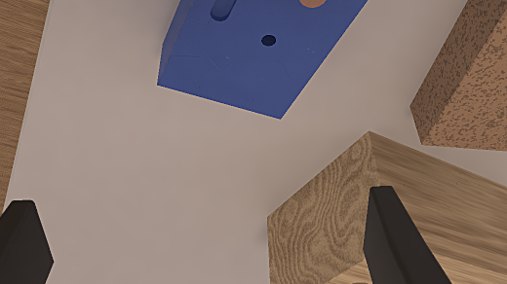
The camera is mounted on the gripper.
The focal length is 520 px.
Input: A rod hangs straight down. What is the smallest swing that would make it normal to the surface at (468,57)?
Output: 90 deg
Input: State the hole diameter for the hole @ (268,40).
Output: 0.7 cm
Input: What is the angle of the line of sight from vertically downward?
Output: 52 deg
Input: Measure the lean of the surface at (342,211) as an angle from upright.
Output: 0 deg
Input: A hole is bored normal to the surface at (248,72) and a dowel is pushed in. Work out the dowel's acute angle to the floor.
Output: 90 deg
